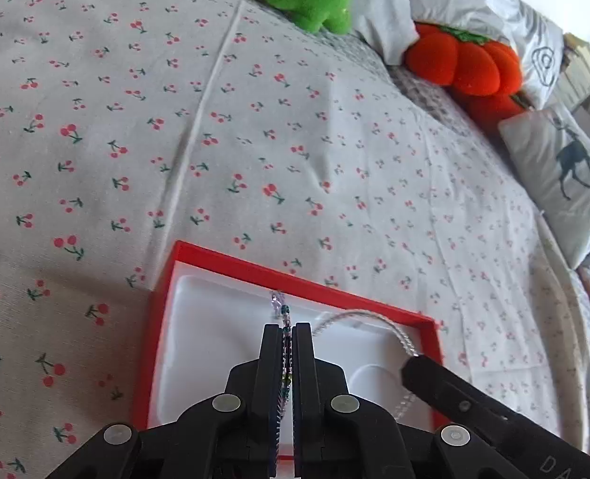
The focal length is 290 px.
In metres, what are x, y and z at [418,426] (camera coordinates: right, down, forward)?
(0.079, 0.119, 0.188)

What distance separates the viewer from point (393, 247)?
31.8 cm

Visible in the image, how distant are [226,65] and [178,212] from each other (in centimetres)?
17.7

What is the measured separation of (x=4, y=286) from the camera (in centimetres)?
13.0

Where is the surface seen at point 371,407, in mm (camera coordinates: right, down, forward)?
(18, 40, 74)

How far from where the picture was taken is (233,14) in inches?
12.91

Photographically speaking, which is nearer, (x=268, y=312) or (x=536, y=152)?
(x=268, y=312)

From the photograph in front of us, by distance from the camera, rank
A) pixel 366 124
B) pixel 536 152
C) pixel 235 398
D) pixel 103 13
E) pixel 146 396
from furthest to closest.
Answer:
pixel 536 152 > pixel 366 124 > pixel 103 13 > pixel 146 396 > pixel 235 398

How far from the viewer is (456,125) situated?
61.9 centimetres

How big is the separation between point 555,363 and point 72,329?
0.564 m

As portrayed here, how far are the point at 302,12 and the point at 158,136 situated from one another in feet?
1.283

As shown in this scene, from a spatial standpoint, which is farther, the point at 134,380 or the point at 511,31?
the point at 511,31

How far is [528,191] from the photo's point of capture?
67.6 centimetres

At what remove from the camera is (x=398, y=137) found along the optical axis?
0.412 meters

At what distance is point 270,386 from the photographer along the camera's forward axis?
84mm

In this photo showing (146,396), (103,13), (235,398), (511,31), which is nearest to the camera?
(235,398)

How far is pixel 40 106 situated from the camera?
188 millimetres

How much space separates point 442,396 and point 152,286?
16.2 centimetres

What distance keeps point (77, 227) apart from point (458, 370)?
331 millimetres

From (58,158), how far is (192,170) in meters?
0.096

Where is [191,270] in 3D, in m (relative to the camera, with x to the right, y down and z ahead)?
(-0.050, 0.015, 0.164)

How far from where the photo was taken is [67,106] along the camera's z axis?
0.202 meters

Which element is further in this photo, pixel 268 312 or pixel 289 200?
pixel 289 200
